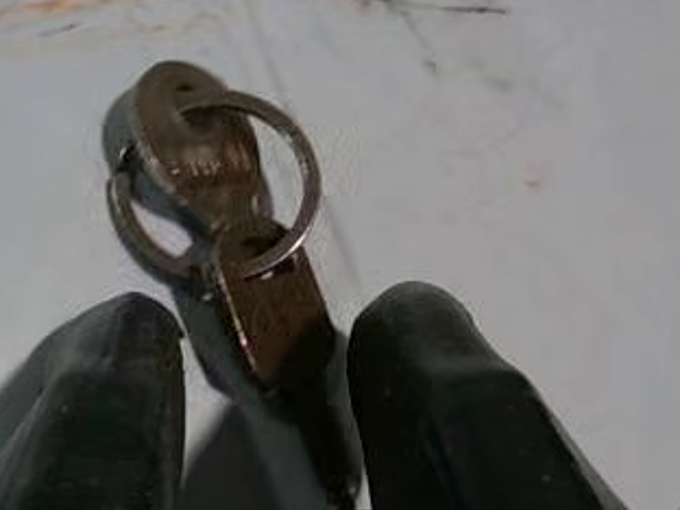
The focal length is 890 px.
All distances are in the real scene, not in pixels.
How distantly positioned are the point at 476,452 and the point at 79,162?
0.201ft

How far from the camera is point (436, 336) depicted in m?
0.102

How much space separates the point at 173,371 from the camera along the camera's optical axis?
3.88 inches

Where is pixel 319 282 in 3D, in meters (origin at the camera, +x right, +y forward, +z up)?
(-0.003, 0.118, -0.004)

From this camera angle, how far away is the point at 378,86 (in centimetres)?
13.5

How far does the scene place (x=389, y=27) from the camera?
14.0 cm

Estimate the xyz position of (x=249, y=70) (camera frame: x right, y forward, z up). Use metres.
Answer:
(-0.013, 0.124, 0.026)

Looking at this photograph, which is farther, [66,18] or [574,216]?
[574,216]

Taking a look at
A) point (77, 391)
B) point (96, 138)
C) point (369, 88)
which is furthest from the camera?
point (369, 88)

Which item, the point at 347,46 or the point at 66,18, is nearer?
the point at 66,18

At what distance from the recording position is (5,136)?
0.335ft

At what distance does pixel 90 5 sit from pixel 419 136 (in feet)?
0.170

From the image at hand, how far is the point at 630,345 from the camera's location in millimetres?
142

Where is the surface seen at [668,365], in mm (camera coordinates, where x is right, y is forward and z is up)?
(51, 145, -17)

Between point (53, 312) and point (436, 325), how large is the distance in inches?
1.77

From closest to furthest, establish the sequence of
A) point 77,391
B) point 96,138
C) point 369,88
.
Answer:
1. point 77,391
2. point 96,138
3. point 369,88

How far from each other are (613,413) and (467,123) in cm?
4.9

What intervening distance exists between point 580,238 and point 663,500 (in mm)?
41

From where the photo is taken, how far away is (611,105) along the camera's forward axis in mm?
160

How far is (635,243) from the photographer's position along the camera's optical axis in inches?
5.93

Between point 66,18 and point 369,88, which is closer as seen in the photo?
point 66,18

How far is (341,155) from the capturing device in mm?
127

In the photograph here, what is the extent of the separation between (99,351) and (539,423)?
47 mm
